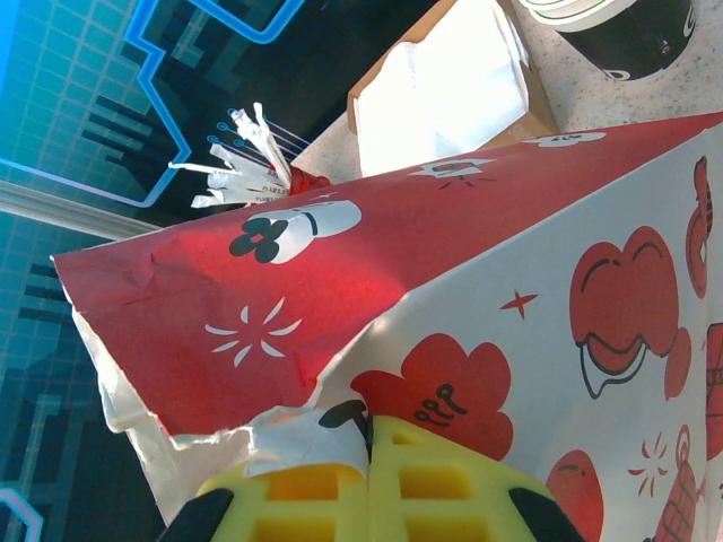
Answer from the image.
- Estimate the distance from the camera to pixel (19,221). In inches, please. Format: JSON
- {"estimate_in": 32.2}
- How much is the distance from pixel (538,204) to pixel (603,464)? In inches, please. Format: JSON
- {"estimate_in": 3.0}
- depth of pixel (14,302)
In inches, please. Format: JSON
- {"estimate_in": 30.3}
- Which one's further back, pixel (538,204) or pixel (376,52)? Format: JSON
- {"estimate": "pixel (376,52)"}
- I'd like the distance from the camera to pixel (669,175). In inches, please. Format: JSON
- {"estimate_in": 5.5}
- Camera distance of pixel (242,259)? In inches, please. Format: JSON
- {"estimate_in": 4.4}
- Camera-to-pixel (603,464) range? In inches, please. Format: JSON
- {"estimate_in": 4.9}
